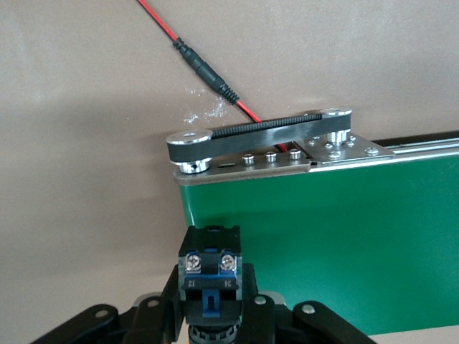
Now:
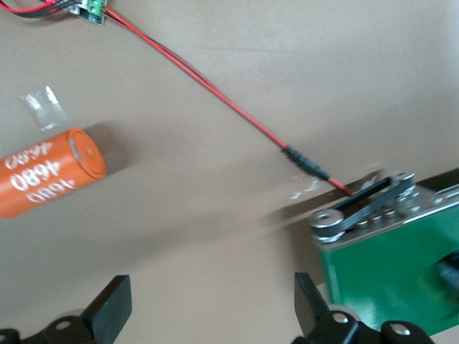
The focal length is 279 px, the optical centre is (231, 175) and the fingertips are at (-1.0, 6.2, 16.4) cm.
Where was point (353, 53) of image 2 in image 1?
out of view
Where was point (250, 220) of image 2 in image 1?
[123, 139]
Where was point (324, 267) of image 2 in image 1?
[186, 212]
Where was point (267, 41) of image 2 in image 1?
out of view
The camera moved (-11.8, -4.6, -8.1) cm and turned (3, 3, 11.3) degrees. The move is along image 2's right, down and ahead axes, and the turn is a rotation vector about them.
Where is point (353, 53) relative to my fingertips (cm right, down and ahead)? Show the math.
In image 1: out of view, so can't triangulate
Estimated depth ≈ 26.6 cm
Right of the camera ≈ 11.8 cm
Down from the camera ≈ -11.8 cm
From the fingertips = (right, down, depth) - fingertips = (11.8, -11.8, 26.6) - (-1.0, 6.2, 16.4) = (12.8, -18.0, 10.2) cm
If I closed now, would that point be between the fingertips? no
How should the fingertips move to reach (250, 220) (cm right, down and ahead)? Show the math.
In image 1: (123, 139)
Lens distortion: small
With the camera's turn undone = (123, 139) rotated by (-3, -3, -11.3) degrees = (103, 177)
Disparity in x = 103 - 250 = -147 px
Pixels from centre = 103 - 231 = -128 px
Depth = (focal length × move right - pixels from centre × move ahead) / disparity = (279 × (-11.8) - (-128) × (-8.1)) / (-147) = (-3292.2 - 1036.8) / (-147) = -4329 / (-147) = 29.4 cm
Right of the camera = (x - centre x) × depth / focal length = (250 - 231) × 29.4 / 279 = 2.0 cm
Down from the camera = (y - centre y) × depth / focal length = (220 - 175) × 29.4 / 279 = 4.7 cm
From the fingertips = (right, down, depth) - fingertips = (2.0, 4.7, 29.4) - (-1.0, 6.2, 16.4) = (3.0, -1.5, 13.0) cm
If I closed now, would that point be between the fingertips? no
